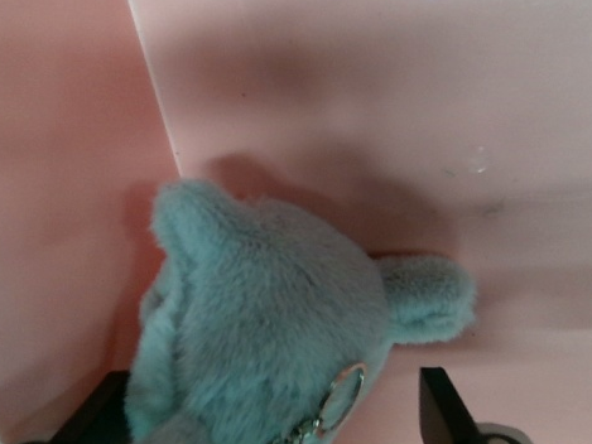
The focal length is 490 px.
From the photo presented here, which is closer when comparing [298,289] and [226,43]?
[298,289]

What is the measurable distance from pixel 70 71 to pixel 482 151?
0.131 meters

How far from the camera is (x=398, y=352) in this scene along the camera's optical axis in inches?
8.07

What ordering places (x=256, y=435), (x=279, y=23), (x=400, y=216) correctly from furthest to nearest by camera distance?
1. (x=400, y=216)
2. (x=279, y=23)
3. (x=256, y=435)

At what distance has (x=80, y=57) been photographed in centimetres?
14.8

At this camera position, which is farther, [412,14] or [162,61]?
[162,61]

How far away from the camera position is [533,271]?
17.2cm

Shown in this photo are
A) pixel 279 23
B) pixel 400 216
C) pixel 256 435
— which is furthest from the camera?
pixel 400 216

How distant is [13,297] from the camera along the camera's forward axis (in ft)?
0.419

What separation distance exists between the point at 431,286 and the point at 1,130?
133 mm

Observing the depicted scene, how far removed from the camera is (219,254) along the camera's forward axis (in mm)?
139

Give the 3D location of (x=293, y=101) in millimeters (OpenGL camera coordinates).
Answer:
(-1, 41, -166)

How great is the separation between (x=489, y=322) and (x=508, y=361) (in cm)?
2.0

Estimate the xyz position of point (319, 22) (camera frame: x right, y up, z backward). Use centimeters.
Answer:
(0.8, 6.3, -15.1)

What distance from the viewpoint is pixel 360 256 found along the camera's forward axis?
165 millimetres

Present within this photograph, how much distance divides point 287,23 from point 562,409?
18.4 centimetres

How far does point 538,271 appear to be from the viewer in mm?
171

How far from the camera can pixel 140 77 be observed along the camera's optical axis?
17.3cm

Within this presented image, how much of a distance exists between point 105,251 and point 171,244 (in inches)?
1.17

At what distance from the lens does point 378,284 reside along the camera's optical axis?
0.528 feet

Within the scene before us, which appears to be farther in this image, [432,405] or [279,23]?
[279,23]

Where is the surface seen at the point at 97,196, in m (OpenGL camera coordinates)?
(-0.062, 0.008, -0.155)

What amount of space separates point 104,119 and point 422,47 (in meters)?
0.104
